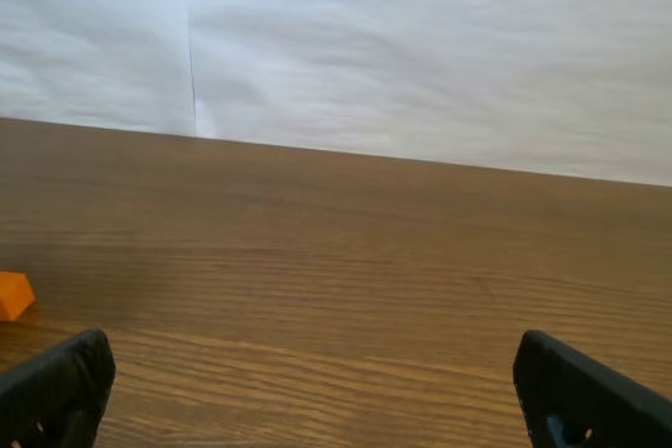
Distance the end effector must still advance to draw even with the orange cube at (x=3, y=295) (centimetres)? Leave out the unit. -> 16.5
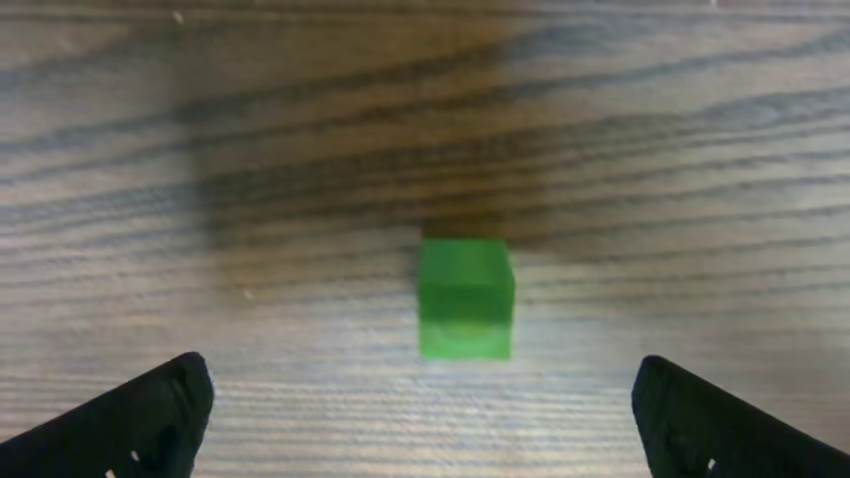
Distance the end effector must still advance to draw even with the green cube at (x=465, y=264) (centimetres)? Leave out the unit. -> 3.0
